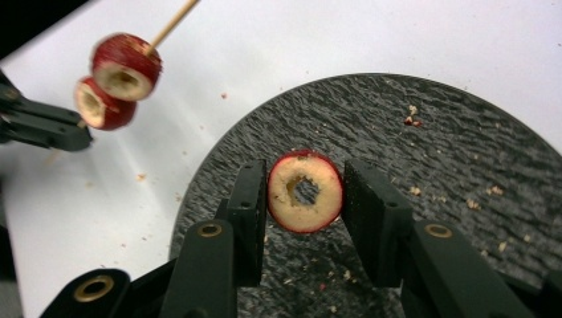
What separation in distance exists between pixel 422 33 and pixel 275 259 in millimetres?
189

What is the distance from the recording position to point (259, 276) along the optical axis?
0.079m

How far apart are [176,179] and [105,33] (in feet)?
0.726

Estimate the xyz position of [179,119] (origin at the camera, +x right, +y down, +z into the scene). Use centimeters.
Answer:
(-8.3, -3.3, 23.8)

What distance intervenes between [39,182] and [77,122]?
0.107 m

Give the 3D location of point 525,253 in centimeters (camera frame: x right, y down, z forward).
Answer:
(11.2, 4.3, 13.0)

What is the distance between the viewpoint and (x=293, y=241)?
0.540 ft

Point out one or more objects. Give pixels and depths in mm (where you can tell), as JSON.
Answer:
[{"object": "red-skinned fruit slice", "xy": [305, 192]}, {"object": "dark plate", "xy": [463, 172], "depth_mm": 151}]

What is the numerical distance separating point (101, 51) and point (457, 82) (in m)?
0.205

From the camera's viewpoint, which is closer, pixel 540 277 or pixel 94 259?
pixel 540 277

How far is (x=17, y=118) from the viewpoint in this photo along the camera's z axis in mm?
178

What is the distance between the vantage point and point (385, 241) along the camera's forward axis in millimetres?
73

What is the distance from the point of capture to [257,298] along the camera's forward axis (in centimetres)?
15.5

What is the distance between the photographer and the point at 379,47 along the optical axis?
0.215m

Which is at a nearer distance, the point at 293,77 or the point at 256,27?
the point at 293,77

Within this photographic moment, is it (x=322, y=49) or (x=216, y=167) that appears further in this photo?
(x=322, y=49)

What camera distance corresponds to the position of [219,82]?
0.244 metres

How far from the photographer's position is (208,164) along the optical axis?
185 mm
